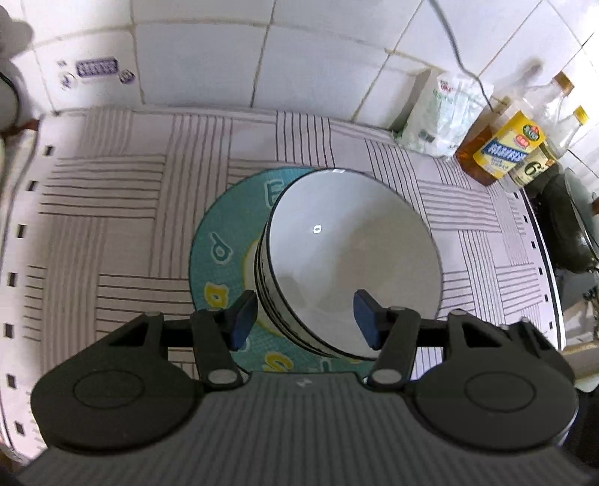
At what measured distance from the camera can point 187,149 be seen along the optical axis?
0.273m

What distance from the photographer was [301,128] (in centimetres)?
33.1

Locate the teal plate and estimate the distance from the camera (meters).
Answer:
(221, 254), 0.207 meters

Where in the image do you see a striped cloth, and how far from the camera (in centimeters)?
[112, 209], 22.7 centimeters

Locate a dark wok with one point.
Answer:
(565, 228)

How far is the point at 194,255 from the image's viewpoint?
0.196 m

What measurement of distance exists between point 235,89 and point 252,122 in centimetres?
5.0

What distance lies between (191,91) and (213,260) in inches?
7.43

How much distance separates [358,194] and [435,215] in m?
0.218

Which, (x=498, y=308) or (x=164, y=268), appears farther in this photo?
(x=498, y=308)

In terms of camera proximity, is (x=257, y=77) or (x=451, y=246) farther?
(x=451, y=246)

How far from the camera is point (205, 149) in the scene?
0.920 ft

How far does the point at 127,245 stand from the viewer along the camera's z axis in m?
0.221

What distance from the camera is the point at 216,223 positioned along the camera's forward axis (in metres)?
0.211

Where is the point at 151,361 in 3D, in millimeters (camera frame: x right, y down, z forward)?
(-41, 33, 61)

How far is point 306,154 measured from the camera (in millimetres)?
321

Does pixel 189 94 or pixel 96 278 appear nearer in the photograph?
pixel 96 278

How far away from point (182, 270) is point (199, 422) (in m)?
0.202

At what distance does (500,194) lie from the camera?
432 millimetres

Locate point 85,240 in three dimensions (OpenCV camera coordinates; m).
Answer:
(-0.208, 0.004, 0.206)
